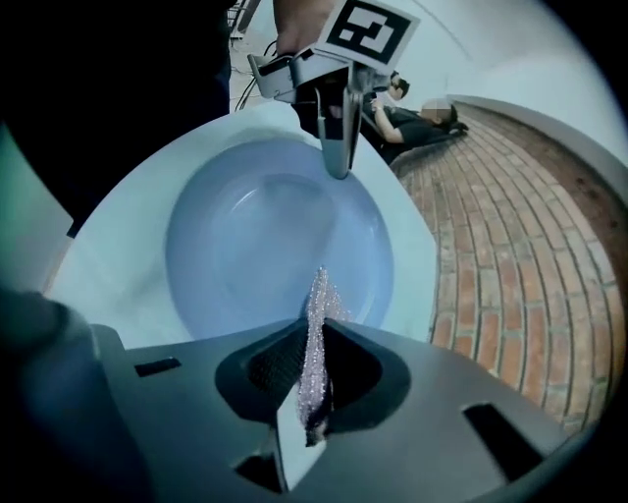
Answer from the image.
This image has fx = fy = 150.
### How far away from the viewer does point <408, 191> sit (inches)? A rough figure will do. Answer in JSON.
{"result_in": 32}

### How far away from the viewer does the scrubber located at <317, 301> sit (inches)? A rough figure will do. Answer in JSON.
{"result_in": 4}

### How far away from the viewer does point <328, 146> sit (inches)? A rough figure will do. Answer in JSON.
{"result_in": 6}

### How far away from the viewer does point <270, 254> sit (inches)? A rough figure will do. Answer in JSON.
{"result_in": 6}

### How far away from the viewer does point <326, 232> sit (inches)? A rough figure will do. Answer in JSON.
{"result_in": 7}

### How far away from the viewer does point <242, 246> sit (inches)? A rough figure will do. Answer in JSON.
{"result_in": 5}

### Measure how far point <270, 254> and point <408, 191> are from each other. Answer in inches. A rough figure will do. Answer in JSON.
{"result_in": 38}

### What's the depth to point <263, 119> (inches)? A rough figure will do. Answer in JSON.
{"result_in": 7}

